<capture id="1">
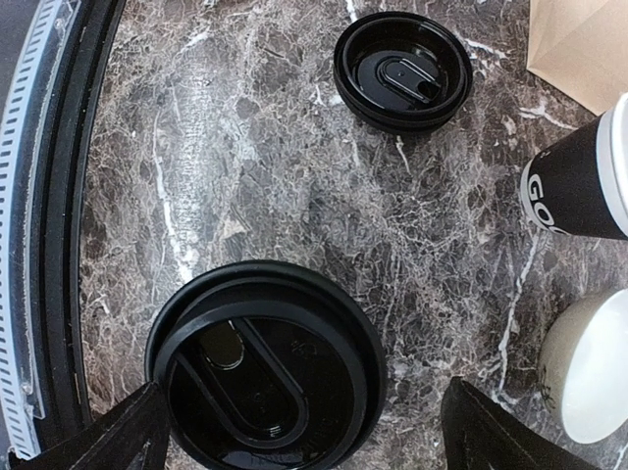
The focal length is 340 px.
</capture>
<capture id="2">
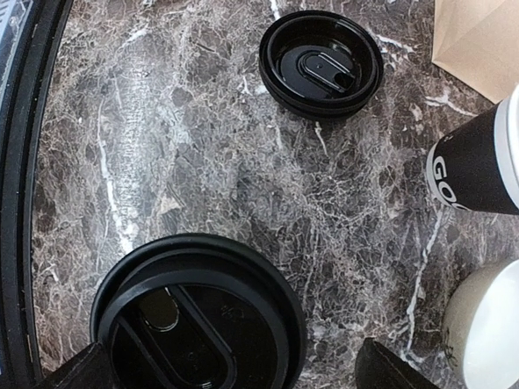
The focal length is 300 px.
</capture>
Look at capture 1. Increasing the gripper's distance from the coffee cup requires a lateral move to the left.
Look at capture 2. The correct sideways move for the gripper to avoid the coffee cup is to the left.
